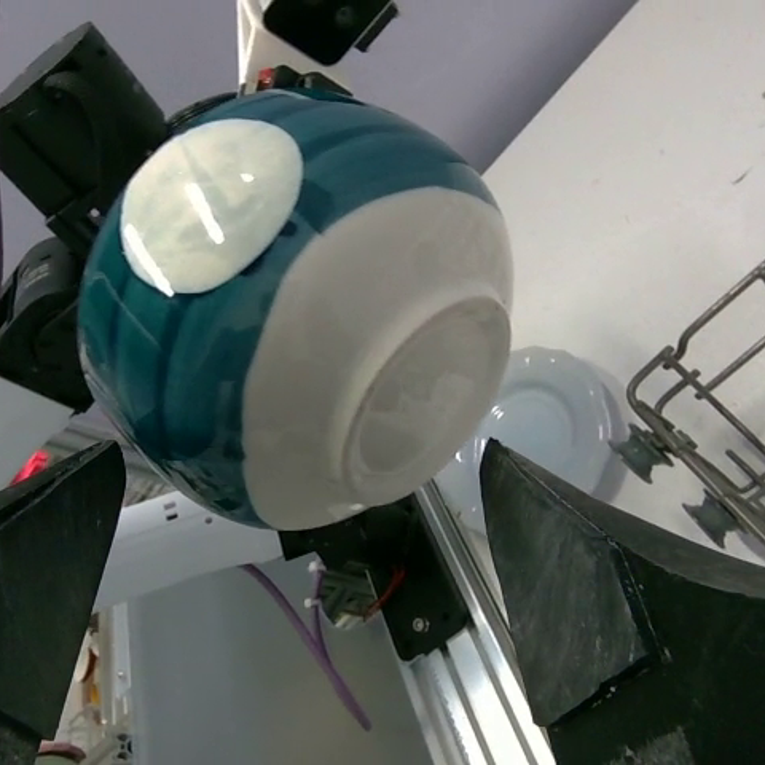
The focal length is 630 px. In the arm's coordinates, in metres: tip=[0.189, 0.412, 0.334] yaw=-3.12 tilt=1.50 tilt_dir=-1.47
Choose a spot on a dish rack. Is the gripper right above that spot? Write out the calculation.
Dish rack: pixel (761, 485)
Going straight down, the gripper lands at: (299, 456)
Offset right in the image ≈ 0.026 m
Offset up in the image ≈ 0.075 m (as if seen from straight overhead; perspective puts the point's pixel below the landing spot)
Image right, in the arm's axes = (cos(yaw), sin(yaw)) = (cos(-3.12), sin(-3.12)) = (-1.000, -0.022)
Image up, in the arm's axes = (-sin(yaw), cos(yaw)) = (0.022, -1.000)
Move = offset right × image right + offset up × image up = 0.026 × (-1.000, -0.022) + 0.075 × (0.022, -1.000) = (-0.024, -0.076) m
Target = tip + move = (0.189, 0.412) + (-0.024, -0.076) = (0.165, 0.336) m
Distance to move = √((-0.024)² + (-0.076)²) = 0.080 m
Lined up (within 0.02 m)? 0.080 ≥ 0.02, so no
